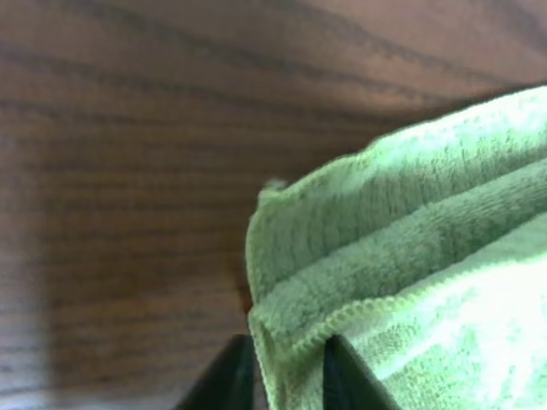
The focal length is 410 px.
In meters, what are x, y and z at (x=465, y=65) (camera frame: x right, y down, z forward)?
(0.076, -0.055, 0.157)

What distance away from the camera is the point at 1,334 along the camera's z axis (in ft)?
0.349

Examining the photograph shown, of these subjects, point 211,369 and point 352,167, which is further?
point 352,167

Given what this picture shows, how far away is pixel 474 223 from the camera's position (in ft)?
0.480

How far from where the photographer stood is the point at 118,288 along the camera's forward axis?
0.115 m

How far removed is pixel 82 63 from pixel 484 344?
16.2 centimetres

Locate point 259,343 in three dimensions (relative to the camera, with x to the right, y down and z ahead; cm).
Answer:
(-0.4, 3.9, 11.3)

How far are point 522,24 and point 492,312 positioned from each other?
4.76 inches

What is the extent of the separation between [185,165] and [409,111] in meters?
0.084

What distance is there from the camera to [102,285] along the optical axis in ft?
0.375

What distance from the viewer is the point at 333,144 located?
0.138 m

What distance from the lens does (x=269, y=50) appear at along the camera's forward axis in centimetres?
13.2

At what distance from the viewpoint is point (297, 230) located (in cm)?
12.8

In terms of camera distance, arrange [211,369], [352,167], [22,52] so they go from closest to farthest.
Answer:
1. [211,369]
2. [22,52]
3. [352,167]

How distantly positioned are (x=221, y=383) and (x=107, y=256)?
0.206 ft

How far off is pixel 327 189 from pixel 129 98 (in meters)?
0.066

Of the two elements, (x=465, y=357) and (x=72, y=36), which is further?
(x=465, y=357)

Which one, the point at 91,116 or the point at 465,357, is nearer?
the point at 91,116

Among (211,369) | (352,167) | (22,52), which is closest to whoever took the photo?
(211,369)

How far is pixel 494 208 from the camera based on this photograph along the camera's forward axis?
150 mm

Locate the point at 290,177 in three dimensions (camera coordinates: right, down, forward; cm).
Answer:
(0.6, -0.9, 13.3)

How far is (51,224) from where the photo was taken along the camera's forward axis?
0.364ft
